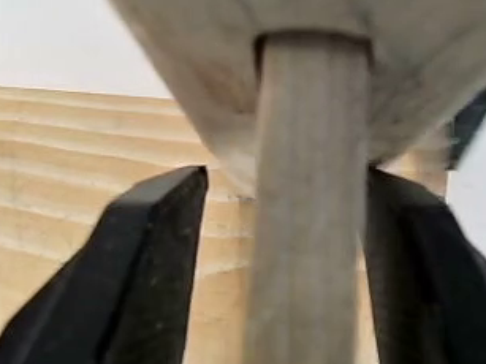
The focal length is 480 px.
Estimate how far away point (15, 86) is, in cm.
18.8
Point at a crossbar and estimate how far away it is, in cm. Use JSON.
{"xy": [303, 333], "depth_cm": 5.7}
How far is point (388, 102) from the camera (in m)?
0.075
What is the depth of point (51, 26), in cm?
18.8
